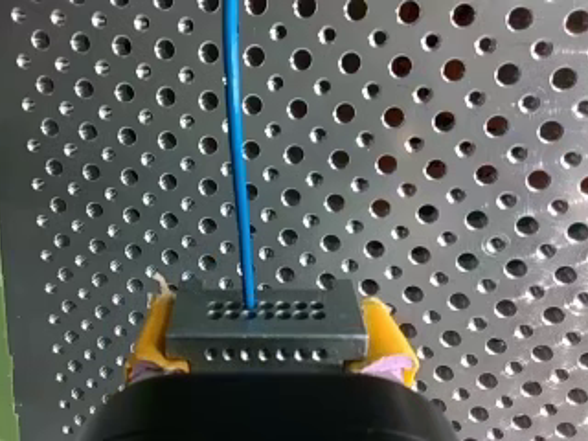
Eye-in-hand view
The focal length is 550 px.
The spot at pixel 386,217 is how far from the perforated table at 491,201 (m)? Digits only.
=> 0.043
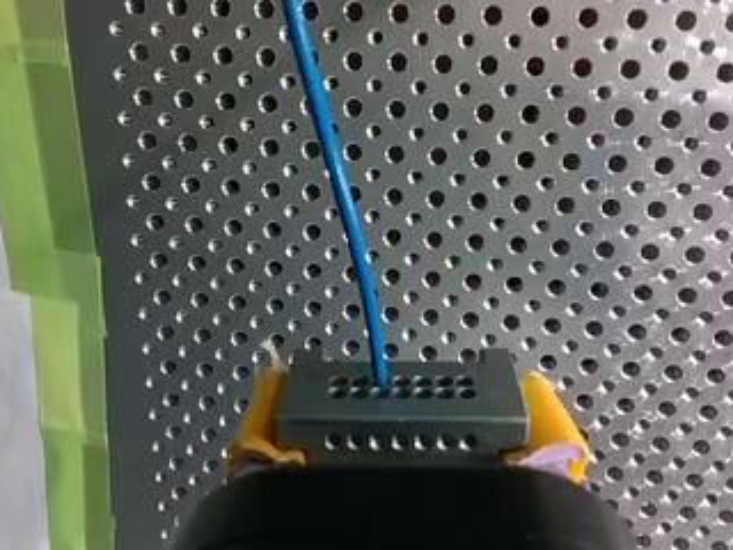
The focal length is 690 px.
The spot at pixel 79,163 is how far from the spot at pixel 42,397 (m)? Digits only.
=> 0.139
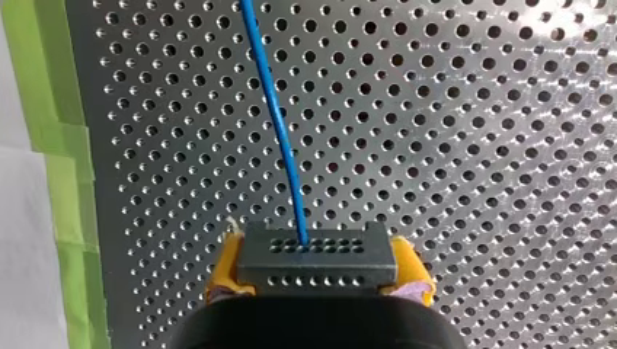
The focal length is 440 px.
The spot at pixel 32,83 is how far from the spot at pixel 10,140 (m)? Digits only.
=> 0.055
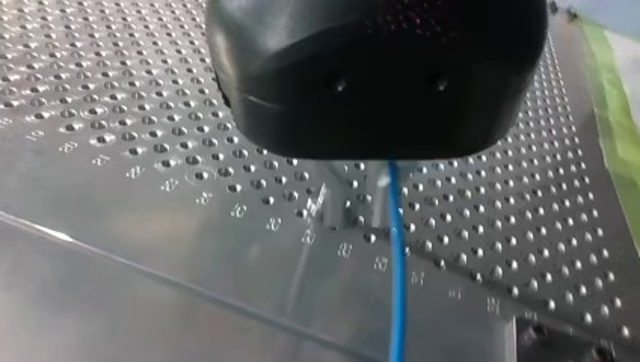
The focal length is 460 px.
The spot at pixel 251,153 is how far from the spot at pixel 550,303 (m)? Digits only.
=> 0.188
